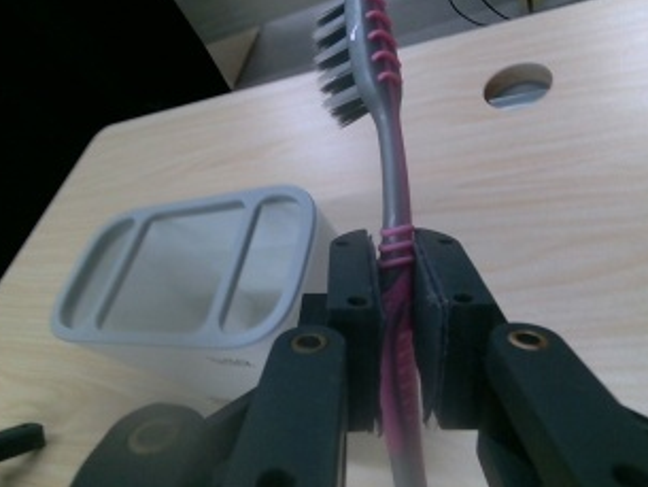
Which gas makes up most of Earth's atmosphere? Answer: Nitrogen
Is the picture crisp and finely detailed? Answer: No, it looks somewhat soft and grainy, with little fine detail.
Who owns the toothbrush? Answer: The photo can't show who owns it.
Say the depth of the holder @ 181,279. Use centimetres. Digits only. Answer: 29.8
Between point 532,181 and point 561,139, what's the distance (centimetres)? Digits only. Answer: 3.8
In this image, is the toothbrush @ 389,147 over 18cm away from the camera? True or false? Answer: False.
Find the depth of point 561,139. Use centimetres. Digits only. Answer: 29.7
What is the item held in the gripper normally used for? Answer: It is normally used for cleaning teeth.
